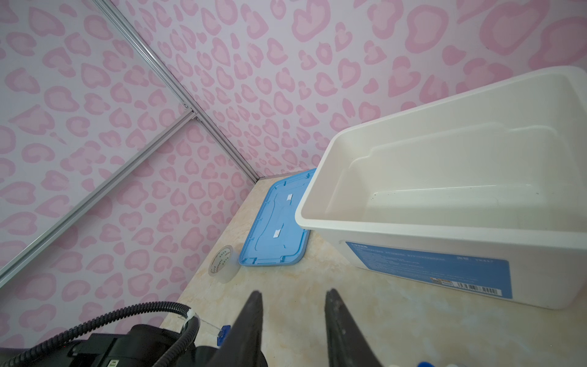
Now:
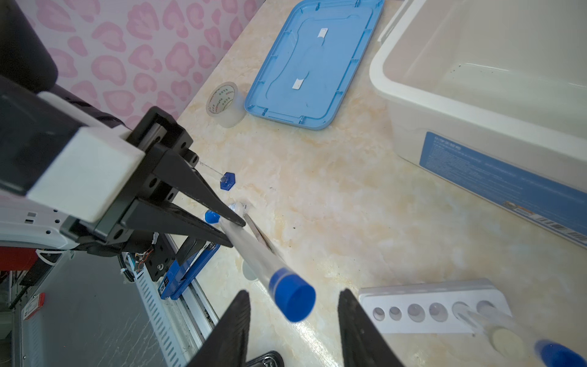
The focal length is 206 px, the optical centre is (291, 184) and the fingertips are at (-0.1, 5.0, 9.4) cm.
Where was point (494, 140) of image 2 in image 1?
[379, 237]
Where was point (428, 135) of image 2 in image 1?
[347, 244]
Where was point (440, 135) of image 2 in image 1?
[351, 241]
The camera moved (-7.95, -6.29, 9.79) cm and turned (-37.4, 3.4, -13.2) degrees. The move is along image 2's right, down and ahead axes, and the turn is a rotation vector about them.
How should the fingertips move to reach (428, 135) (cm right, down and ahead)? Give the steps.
Match in image 1: (347, 244)
Lens distortion: small
Corrected for the turn = (347, 244) rotated by (37.4, -3.4, 13.2) degrees = (335, 116)
Disparity in x = 335 - 428 = -93 px
Pixels from centre = 335 - 291 = 44 px
Depth = (focal length * move right - pixels from centre * move ahead) / disparity = (206 * (-7.95) - 44 * 9.79) / (-93) = (-1637.7 - 430.76) / (-93) = -2068.46 / (-93) = 22.2 cm
Right of the camera ≈ 14.7 cm
Down from the camera ≈ -5.0 cm
Offset = (right, down, depth) - fingertips = (14.7, -5.0, 22.2) - (-0.1, 5.0, 9.4) = (14.8, -10.0, 12.8) cm
Is that point where the fingertips would close? no
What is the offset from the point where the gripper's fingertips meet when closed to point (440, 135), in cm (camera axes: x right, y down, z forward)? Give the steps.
Match in image 1: (351, 241)
Lens distortion: small
Corrected for the turn = (351, 241) rotated by (37.4, -3.4, 13.2) degrees = (340, 114)
Disparity in x = 340 - 440 = -100 px
Pixels from centre = 340 - 291 = 49 px
Depth = (focal length * move right - pixels from centre * move ahead) / disparity = (206 * (-7.95) - 49 * 9.79) / (-100) = (-1637.7 - 479.71) / (-100) = -2117.41 / (-100) = 21.2 cm
Right of the camera ≈ 15.4 cm
Down from the camera ≈ -4.7 cm
Offset = (right, down, depth) - fingertips = (15.4, -4.7, 21.2) - (-0.1, 5.0, 9.4) = (15.5, -9.7, 11.8) cm
Is that point where the fingertips would close? no
